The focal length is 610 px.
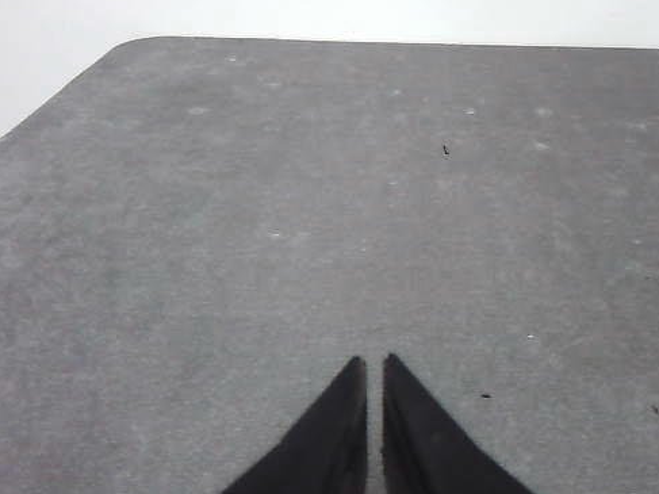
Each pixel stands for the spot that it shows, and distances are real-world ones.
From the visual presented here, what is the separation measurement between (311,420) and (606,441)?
19.8cm

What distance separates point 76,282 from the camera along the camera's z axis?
1.129 feet

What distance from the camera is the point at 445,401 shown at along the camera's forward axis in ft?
0.882

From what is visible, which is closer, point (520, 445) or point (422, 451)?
point (422, 451)

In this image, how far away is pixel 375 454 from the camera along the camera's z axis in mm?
249

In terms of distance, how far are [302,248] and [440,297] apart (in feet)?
0.293

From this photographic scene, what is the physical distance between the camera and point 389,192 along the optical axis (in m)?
0.419

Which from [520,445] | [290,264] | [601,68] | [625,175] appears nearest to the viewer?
[520,445]

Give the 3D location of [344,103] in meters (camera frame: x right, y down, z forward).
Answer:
(0.014, -0.131, 0.555)

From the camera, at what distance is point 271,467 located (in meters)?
0.083

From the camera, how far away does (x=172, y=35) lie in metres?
0.717

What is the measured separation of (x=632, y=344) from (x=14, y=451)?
27.6 centimetres

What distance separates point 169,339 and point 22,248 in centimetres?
12.8

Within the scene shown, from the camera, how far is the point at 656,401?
0.264 meters

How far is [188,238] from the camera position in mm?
377

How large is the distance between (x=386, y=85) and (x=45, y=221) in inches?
13.10

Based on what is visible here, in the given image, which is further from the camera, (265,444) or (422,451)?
(265,444)

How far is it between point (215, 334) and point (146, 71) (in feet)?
1.345

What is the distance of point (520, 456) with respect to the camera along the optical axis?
9.62 inches

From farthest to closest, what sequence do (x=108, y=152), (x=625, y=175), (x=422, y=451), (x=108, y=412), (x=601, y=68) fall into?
(x=601, y=68), (x=108, y=152), (x=625, y=175), (x=108, y=412), (x=422, y=451)

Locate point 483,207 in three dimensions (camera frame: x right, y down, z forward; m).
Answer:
(0.103, -0.026, 0.402)

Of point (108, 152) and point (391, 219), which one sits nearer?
point (391, 219)

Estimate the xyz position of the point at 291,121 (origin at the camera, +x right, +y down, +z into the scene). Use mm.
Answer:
(-32, -107, 523)
